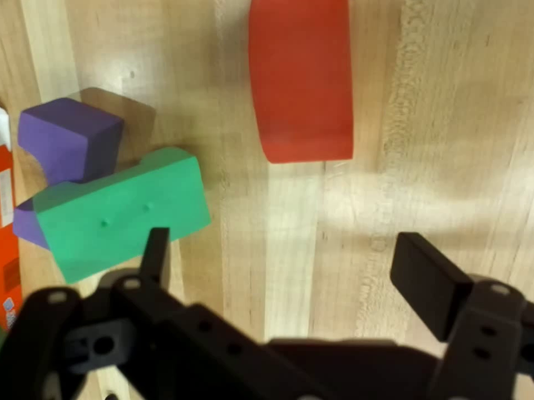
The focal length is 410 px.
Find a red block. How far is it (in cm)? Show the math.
Position in the image: (302, 83)
Opposite edges: (250, 82), (351, 78)
Apparent span = √((351 - 250)² + (82 - 78)²) = 101 px
Physical span ≈ 3.7 cm
Distance from the camera = focal length × physical span / apparent span = 410 × 3.7 / 101 = 15.0 cm
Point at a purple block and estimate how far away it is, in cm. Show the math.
Position in the image: (69, 136)
Opposite edges: (17, 141), (120, 141)
Apparent span = 120 - 17 = 103 px
Physical span ≈ 5.2 cm
Distance from the camera = focal length × physical span / apparent span = 410 × 5.2 / 103 = 20.7 cm
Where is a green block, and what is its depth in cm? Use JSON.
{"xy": [124, 211], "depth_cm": 17.9}
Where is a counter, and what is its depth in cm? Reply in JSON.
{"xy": [291, 249], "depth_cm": 22.7}
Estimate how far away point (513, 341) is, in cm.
8.6
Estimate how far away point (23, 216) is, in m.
0.221
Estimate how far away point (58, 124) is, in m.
0.196
